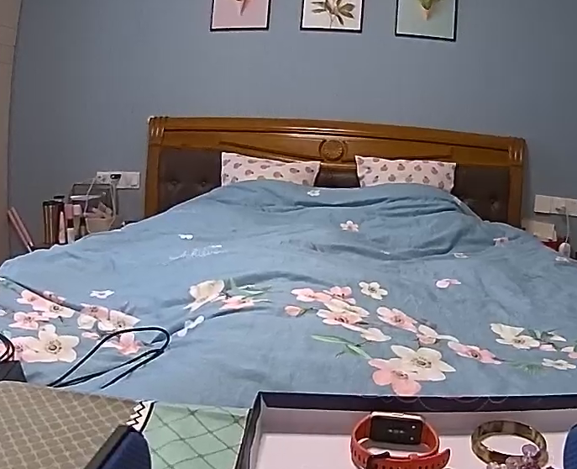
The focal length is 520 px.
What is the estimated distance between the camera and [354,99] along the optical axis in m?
2.416

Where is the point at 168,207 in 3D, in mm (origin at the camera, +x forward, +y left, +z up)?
(2444, 578, 136)

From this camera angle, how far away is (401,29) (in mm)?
2336

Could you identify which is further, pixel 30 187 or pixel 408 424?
pixel 30 187

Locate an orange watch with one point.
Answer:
(399, 446)

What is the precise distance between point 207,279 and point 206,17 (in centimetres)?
184.9

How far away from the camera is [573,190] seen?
2.334 meters

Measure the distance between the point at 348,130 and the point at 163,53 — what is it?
103.7 centimetres

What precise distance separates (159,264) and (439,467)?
98.2 cm

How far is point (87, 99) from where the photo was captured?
2578 mm

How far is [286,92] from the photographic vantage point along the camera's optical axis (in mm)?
2451

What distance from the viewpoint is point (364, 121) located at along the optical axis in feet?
7.952

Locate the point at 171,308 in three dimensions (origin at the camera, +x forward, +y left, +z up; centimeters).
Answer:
(97.6, 22.7, -13.8)

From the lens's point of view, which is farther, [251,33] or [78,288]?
[251,33]

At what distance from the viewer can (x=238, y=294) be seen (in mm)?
918

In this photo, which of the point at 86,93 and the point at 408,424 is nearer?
the point at 408,424

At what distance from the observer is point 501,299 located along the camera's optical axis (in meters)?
1.130

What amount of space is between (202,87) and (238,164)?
49.9 centimetres

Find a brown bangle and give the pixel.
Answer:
(508, 440)
